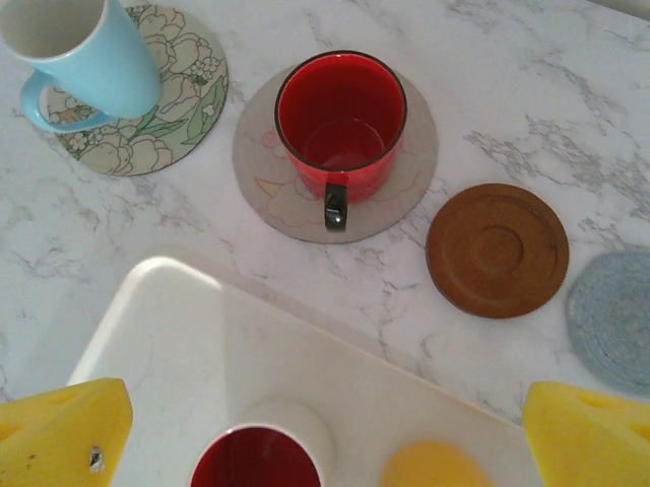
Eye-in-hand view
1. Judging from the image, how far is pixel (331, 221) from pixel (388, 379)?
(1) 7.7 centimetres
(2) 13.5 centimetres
2
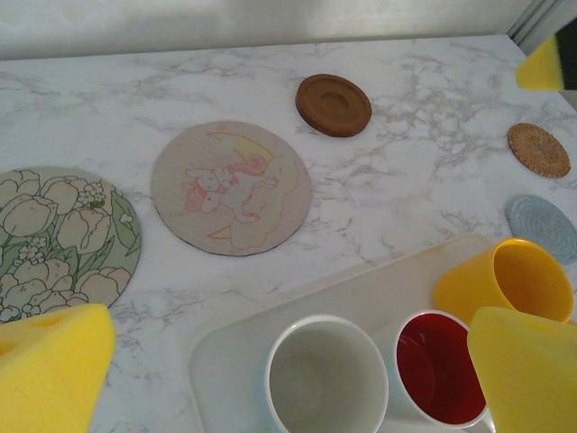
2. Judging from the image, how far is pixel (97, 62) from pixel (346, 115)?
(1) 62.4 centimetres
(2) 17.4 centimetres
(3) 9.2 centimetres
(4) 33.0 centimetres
4
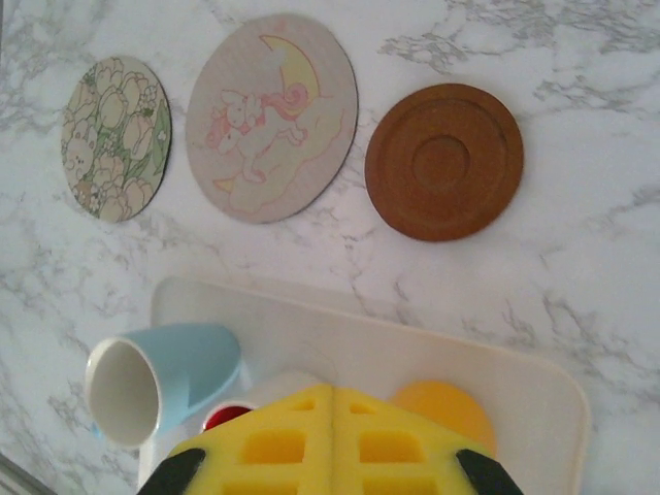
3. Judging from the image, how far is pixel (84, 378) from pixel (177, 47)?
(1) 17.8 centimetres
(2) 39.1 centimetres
2
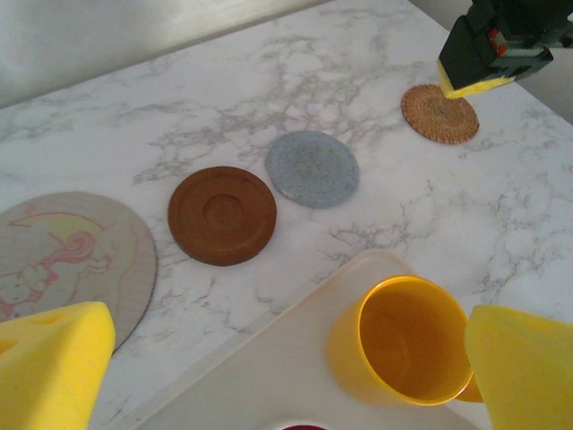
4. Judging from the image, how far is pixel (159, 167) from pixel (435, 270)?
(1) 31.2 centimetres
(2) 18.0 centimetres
1
